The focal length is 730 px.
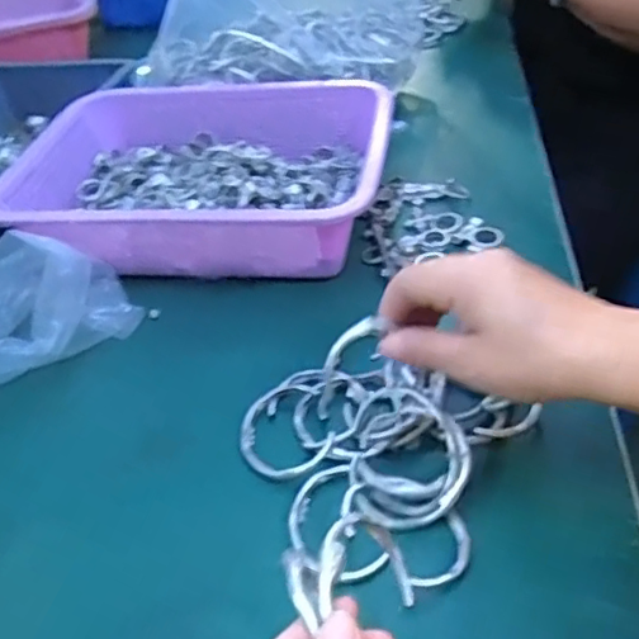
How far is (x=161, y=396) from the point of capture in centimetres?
50.2

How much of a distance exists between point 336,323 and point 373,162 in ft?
0.404

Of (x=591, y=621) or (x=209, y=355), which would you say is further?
(x=209, y=355)

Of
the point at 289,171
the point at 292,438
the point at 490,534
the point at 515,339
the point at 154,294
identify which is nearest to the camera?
the point at 515,339

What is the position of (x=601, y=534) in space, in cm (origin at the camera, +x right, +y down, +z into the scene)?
(14.5, 10.9, 38.3)

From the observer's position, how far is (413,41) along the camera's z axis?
790 millimetres

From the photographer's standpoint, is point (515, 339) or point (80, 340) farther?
point (80, 340)

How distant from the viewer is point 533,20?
907mm

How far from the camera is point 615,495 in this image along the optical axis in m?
0.400

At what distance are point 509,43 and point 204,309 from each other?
587 mm

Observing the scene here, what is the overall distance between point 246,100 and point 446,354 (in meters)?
0.404

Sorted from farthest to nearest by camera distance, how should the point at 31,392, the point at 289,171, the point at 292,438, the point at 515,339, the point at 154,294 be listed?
the point at 289,171, the point at 154,294, the point at 31,392, the point at 292,438, the point at 515,339

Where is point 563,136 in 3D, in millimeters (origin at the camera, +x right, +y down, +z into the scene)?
(310, -233, 912)

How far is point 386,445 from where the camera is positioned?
1.412 ft

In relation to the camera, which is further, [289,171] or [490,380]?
[289,171]

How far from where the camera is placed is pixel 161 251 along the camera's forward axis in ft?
1.842

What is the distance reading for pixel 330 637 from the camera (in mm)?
262

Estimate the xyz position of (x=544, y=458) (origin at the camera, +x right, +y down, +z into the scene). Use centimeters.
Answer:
(12.9, 7.9, 42.5)

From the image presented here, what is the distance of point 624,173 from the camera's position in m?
0.888

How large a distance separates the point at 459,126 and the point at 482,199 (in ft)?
0.458

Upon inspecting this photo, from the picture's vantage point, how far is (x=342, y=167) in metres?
0.644

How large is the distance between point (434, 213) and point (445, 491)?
0.930 ft

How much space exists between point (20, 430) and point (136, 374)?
0.081 meters
